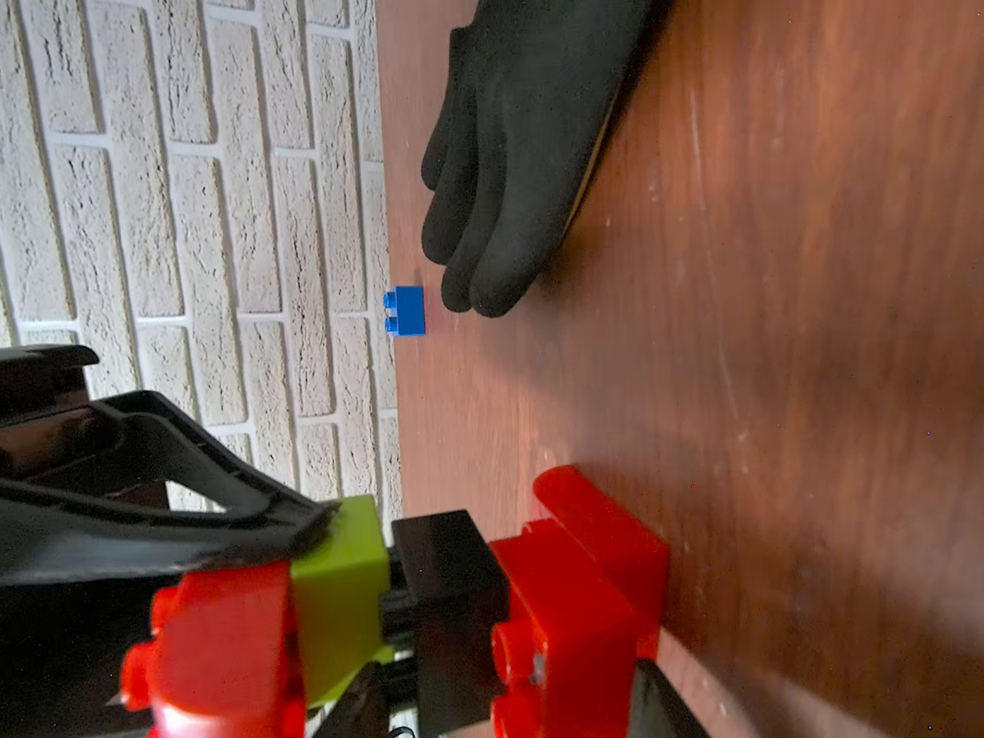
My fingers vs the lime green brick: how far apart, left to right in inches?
left 1.6 in

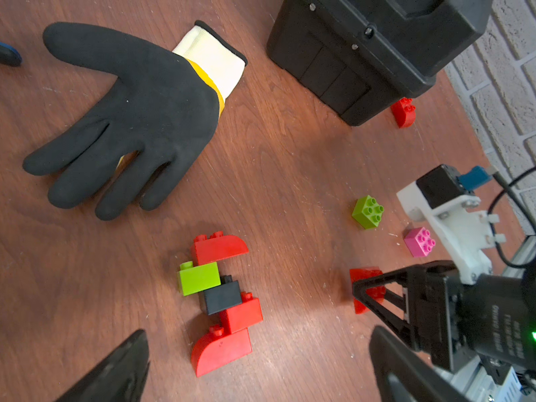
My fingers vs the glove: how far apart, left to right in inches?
left 4.2 in

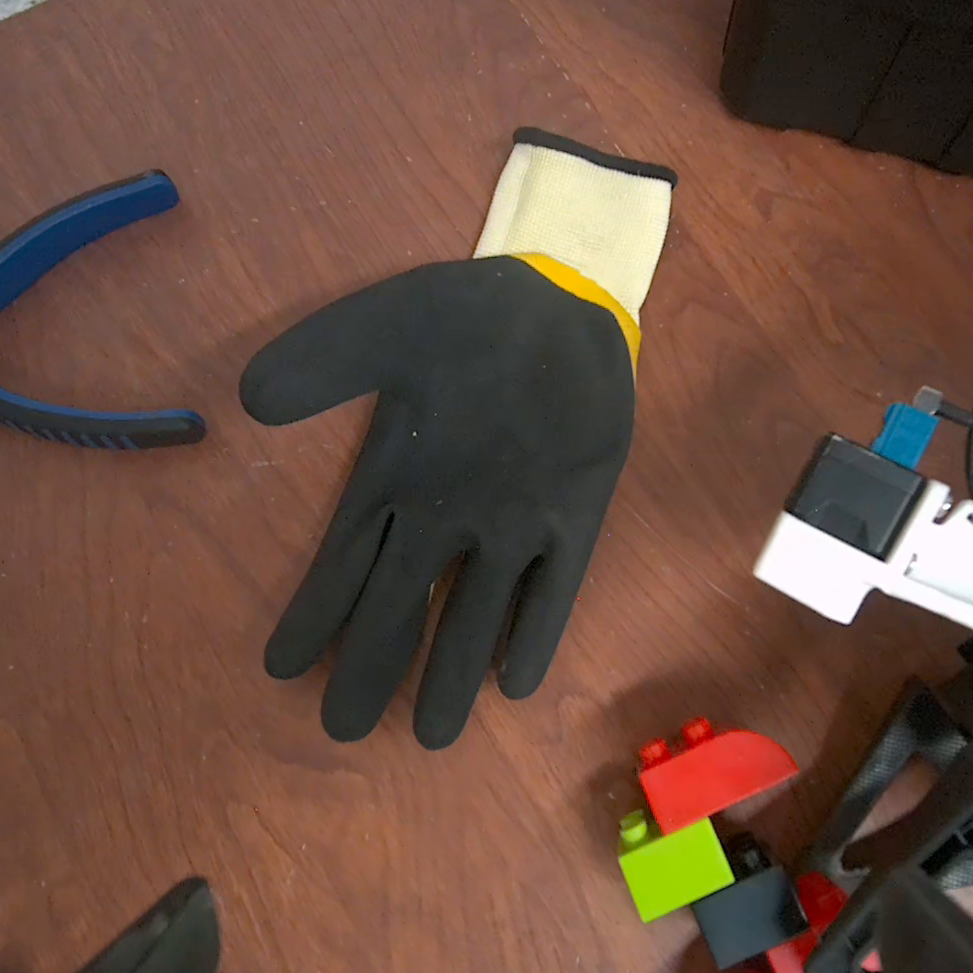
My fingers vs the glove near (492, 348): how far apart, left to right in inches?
left 1.0 in

